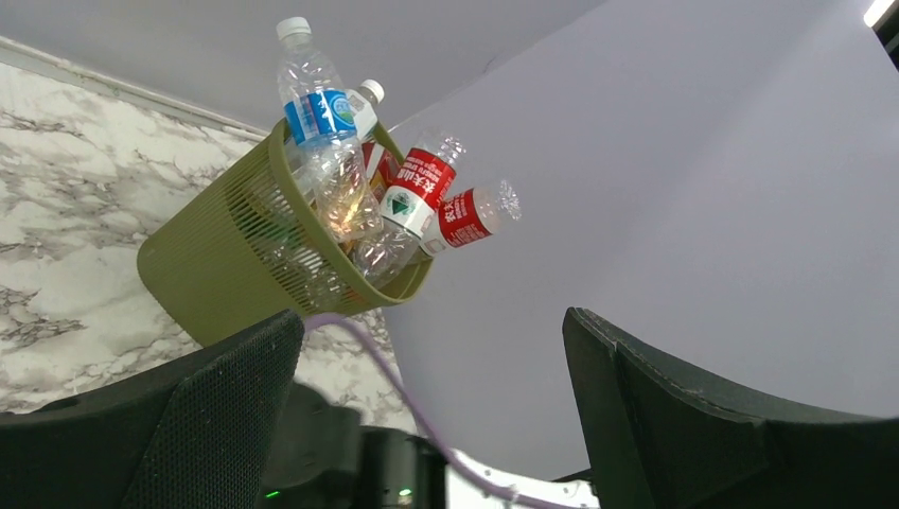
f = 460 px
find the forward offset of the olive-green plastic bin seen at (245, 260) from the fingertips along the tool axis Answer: Close to 24.1 cm.
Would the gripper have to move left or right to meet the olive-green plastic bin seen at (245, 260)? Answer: Easy: left.
